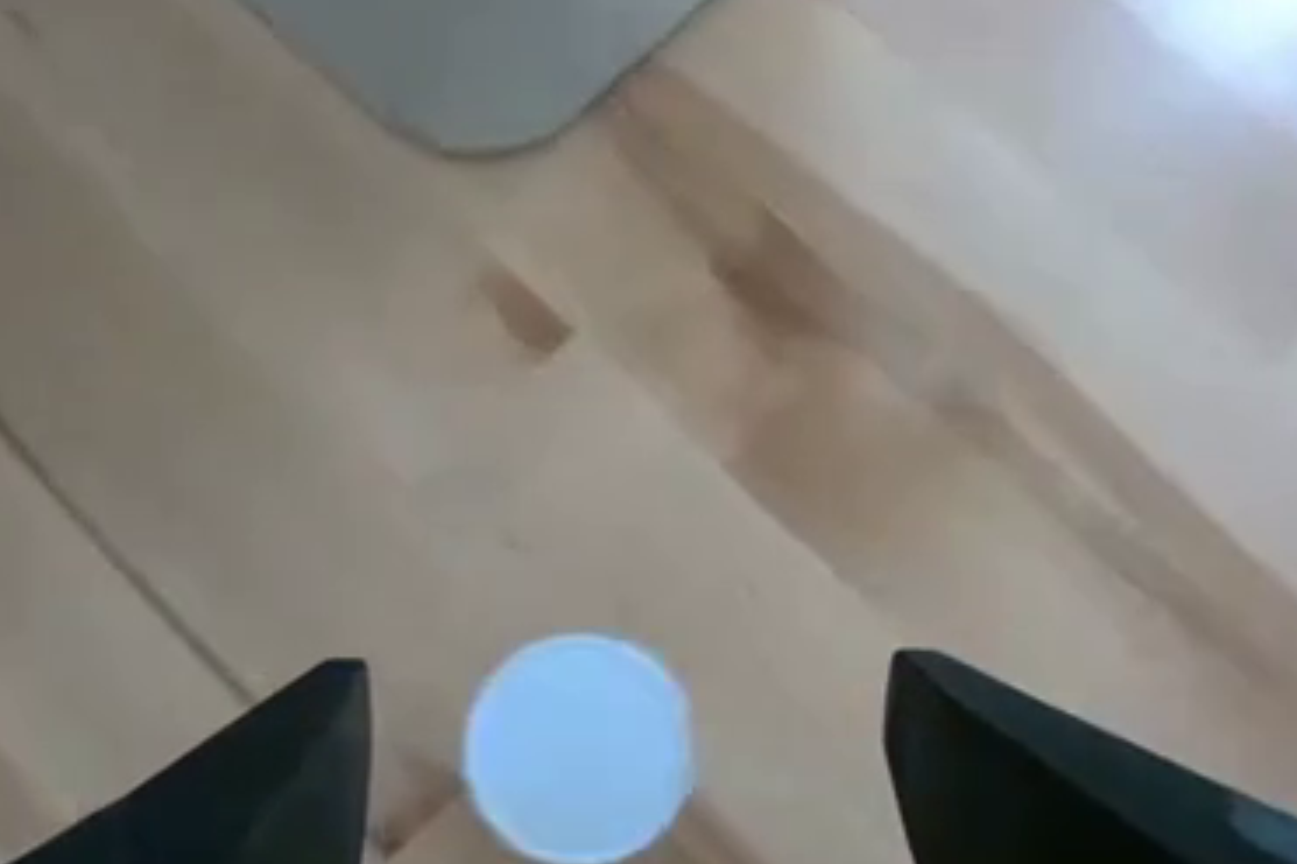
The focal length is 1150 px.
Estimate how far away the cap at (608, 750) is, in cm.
12.8
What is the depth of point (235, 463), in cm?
20.4
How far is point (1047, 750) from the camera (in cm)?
8.2
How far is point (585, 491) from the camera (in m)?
0.202
